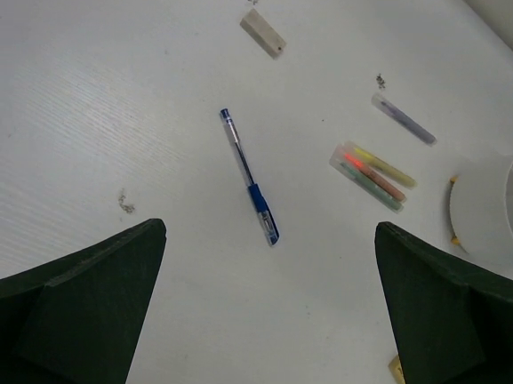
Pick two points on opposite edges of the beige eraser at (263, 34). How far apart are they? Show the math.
Real size ≈ 5.5 cm
Edges: (245, 15), (281, 52)
Apparent size = √((281 - 245)² + (52 - 15)²) = 52 px
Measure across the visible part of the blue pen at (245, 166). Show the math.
Real size ≈ 14.8 cm
Edges: (223, 109), (275, 242)
Apparent size = √((275 - 223)² + (242 - 109)²) = 143 px
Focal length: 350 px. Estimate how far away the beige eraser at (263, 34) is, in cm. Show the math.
Depth = focal length · real size / apparent size = 350 · 5.5 / 52 = 37.0 cm
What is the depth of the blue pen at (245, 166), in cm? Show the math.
Depth = focal length · real size / apparent size = 350 · 14.8 / 143 = 36.2 cm
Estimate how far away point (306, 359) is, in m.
0.363
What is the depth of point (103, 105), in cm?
31.4
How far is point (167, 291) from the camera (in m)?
0.314
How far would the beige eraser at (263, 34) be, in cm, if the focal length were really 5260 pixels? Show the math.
Depth = focal length · real size / apparent size = 5260 · 5.5 / 52 = 556.3 cm
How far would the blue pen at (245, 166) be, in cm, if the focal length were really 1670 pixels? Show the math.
Depth = focal length · real size / apparent size = 1670 · 14.8 / 143 = 172.8 cm
